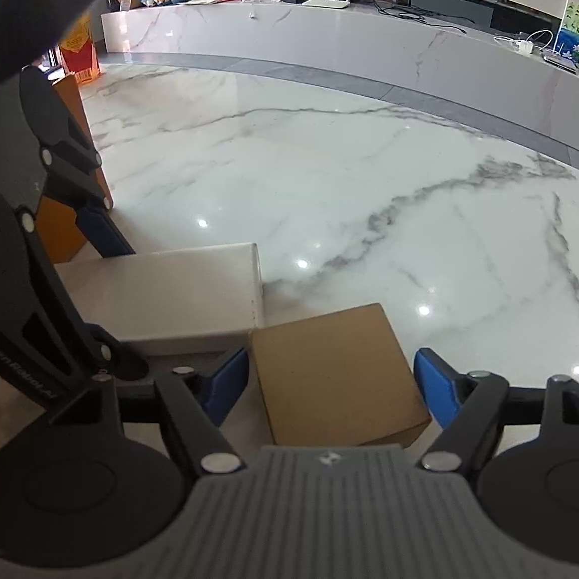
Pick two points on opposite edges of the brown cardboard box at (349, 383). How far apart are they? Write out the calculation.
True size ≈ 5.0 cm
Endpoints: (265, 403), (410, 370)
Apparent size = √((410 − 265)² + (403 − 370)²) = 149 px
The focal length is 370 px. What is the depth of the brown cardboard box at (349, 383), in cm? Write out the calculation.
Depth = focal length × true size ÷ apparent size = 370 × 5.0 ÷ 149 = 12.4 cm
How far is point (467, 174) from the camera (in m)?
0.301
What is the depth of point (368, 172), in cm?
29.3
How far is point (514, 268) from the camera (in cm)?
22.9
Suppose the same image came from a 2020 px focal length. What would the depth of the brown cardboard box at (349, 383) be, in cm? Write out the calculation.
Depth = focal length × true size ÷ apparent size = 2020 × 5.0 ÷ 149 = 67.8 cm
